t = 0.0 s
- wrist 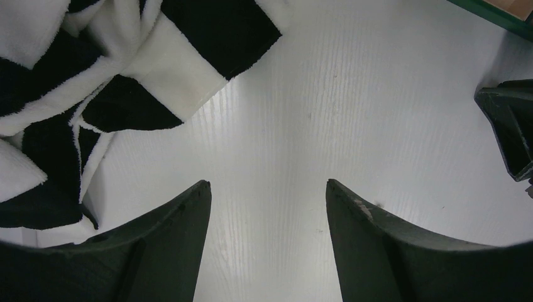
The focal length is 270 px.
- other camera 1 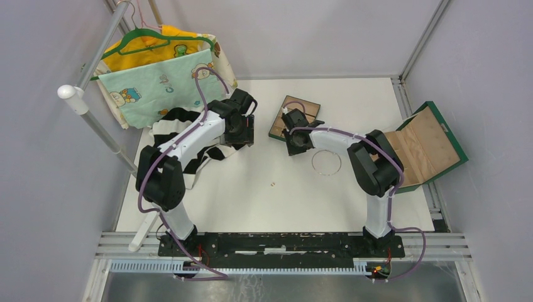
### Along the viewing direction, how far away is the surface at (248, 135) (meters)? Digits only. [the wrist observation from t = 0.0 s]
0.25

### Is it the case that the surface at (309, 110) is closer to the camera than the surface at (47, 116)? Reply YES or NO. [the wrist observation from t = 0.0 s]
NO.

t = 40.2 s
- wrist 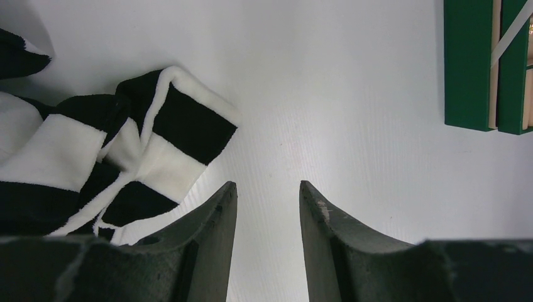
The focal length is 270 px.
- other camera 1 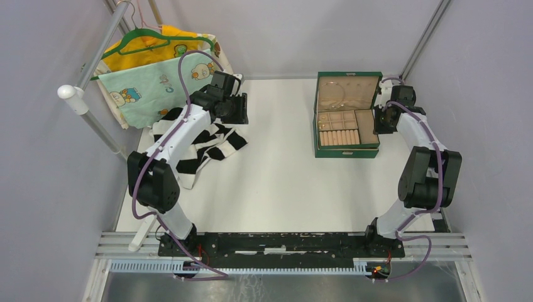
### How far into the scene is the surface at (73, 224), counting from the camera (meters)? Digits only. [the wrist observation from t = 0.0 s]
0.25

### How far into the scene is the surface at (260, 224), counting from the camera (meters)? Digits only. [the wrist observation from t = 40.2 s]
0.34

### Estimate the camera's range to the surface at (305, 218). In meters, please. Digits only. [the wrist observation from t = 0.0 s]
0.30

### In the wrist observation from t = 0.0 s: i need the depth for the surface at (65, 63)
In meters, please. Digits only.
0.15

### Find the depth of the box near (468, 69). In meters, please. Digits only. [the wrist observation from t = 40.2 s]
0.31

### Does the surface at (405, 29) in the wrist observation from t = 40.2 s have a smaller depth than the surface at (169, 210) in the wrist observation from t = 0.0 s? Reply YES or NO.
NO.

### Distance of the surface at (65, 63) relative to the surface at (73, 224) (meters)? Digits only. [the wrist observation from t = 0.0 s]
0.16

